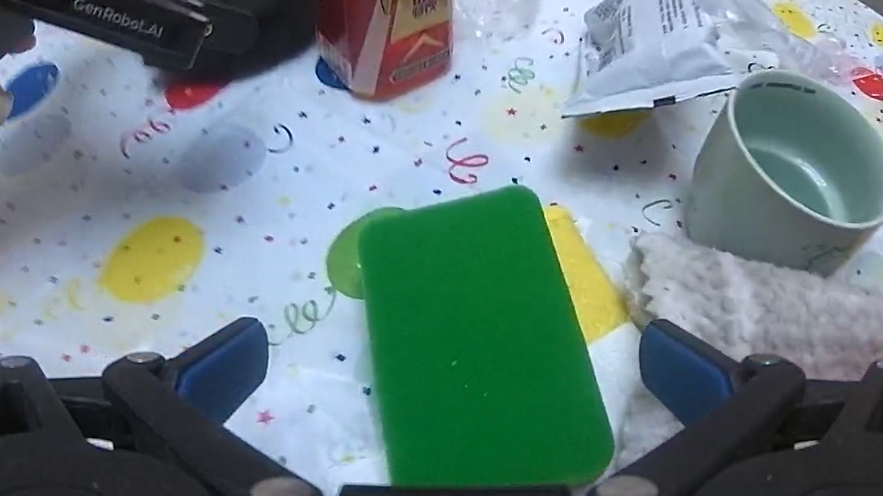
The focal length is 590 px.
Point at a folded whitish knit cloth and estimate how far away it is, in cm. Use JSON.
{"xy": [776, 320], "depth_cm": 17.4}
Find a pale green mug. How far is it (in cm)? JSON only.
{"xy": [794, 178], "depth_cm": 25.8}
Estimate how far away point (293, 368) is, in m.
0.213
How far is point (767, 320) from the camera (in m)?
0.174
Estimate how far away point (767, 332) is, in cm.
17.3
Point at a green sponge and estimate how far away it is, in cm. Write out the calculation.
Pixel: (478, 344)
Opposite edges: (372, 367), (581, 328)
Size in pixels = √((581 − 372)² + (367 − 328)²) = 213 px
Actual size ≈ 6.9 cm
Depth = focal length × actual size ÷ size in pixels = 590 × 6.9 ÷ 213 = 19.1 cm
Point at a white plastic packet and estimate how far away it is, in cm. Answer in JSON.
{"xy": [666, 35], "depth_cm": 24.2}
